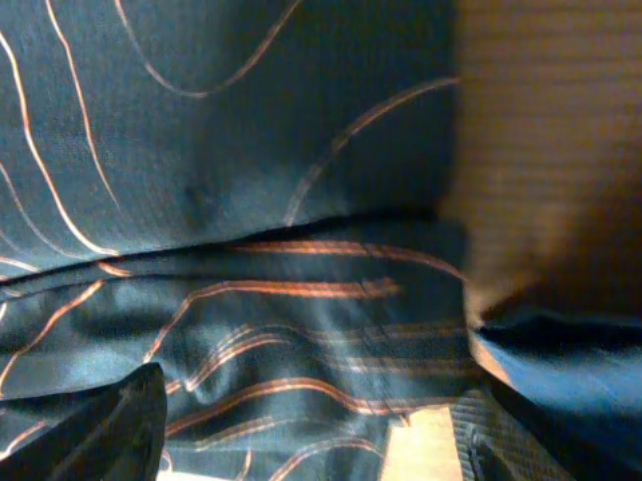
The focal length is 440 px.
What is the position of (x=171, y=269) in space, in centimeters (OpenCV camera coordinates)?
(-4.0, 0.8, 11.4)

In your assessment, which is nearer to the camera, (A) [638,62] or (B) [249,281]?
(A) [638,62]

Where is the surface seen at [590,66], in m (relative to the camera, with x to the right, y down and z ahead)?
(0.051, -0.033, 0.084)

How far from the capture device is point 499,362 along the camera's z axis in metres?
0.115

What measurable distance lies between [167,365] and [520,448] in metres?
0.094

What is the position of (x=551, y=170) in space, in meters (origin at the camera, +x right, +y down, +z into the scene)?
(0.049, -0.015, 0.094)

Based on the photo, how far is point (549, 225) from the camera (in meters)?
0.101

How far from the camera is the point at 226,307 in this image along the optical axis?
11.5 cm

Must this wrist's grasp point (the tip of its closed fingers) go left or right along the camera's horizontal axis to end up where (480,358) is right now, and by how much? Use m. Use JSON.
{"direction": "right", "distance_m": 0.047}

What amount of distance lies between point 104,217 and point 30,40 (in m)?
0.042

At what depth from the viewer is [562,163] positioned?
94 mm

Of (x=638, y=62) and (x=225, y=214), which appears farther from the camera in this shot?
(x=225, y=214)

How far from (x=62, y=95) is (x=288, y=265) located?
65mm

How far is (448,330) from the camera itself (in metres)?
0.114

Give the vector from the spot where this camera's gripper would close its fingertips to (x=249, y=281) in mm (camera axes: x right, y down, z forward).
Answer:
(-15, -24, 17)

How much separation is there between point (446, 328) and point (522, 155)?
4.7cm

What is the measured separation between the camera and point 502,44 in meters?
0.084

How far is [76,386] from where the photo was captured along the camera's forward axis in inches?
5.22

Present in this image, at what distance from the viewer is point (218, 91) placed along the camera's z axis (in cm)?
9.0

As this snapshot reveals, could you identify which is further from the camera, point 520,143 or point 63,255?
point 63,255

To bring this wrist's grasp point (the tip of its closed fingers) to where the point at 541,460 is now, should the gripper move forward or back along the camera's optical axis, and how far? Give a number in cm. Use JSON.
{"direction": "back", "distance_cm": 3.4}

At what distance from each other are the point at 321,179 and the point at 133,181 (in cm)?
4.5

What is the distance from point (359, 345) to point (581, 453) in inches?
2.33

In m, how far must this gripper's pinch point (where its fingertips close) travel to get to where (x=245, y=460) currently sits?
0.062

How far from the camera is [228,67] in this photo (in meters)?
0.088
